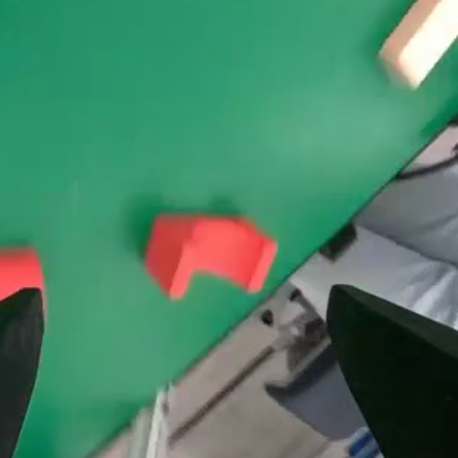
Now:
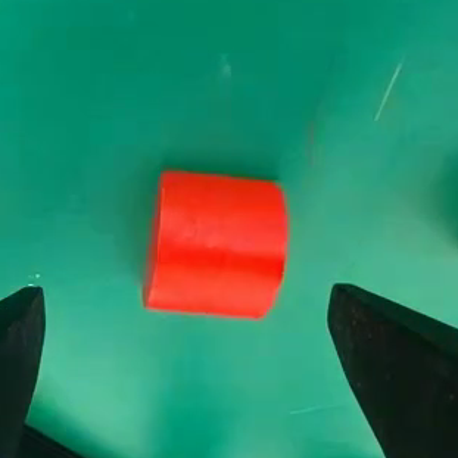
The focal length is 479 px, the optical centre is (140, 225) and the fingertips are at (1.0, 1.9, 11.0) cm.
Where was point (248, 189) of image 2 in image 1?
[17, 252]
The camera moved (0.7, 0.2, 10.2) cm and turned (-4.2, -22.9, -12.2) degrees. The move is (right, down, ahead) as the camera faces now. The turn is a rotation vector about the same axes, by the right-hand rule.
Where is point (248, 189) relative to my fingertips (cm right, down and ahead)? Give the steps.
Same point in image 1: (17, 252)
Lens distortion: small
Without the rotation = (17, 252) rotated by (4.2, 22.9, 12.2) degrees = (211, 211)
Parallax in x = 211 − 248 = -37 px
Pixels from centre = 211 − 140 = 71 px
Depth = (focal length × move right − pixels from centre × move ahead) / parallax = (479 × 0.7 − 71 × 10.2) / (-37) = (335.3 − 724.2) / (-37) = -388.9 / (-37) = 10.5 cm
Right of the camera = (x − centre x) × depth / focal length = (248 − 140) × 10.5 / 479 = 2.4 cm
Down from the camera = (y − centre y) × depth / focal length = (189 − 225) × 10.5 / 479 = -0.8 cm
From the fingertips = (right, down, depth) − fingertips = (2.4, -0.8, 10.5) − (1.0, 1.9, 11.0) = (1.4, -2.7, -0.5) cm
If I closed now, would that point be between the fingertips? no
